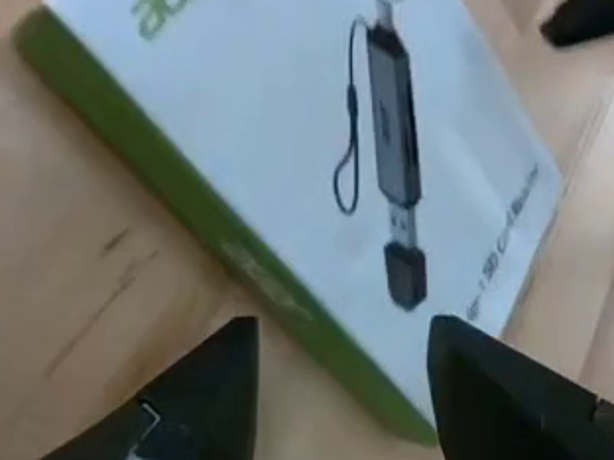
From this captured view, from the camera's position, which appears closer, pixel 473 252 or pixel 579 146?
pixel 473 252

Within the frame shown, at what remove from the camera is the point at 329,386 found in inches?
5.69

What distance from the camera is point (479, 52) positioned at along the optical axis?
160 mm

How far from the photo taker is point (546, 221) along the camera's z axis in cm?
17.3

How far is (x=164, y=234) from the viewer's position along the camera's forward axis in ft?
0.38

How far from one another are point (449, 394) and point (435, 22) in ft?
0.29

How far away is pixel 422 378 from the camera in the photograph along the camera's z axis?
0.13 metres

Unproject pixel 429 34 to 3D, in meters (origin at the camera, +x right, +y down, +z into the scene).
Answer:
(0.028, -0.044, 0.145)

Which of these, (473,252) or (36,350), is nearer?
(36,350)

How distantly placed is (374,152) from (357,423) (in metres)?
0.07

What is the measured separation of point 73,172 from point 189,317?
0.03 metres

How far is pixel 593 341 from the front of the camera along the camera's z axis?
0.753 feet

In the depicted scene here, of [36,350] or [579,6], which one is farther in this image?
[579,6]

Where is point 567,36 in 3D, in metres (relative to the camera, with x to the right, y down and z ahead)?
(0.058, -0.043, 0.142)

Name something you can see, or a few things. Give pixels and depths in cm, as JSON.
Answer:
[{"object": "flat white card box", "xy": [296, 116], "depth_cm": 11.6}]

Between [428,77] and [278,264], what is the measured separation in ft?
0.19

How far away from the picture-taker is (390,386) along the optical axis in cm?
13.1

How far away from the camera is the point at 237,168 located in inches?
4.20
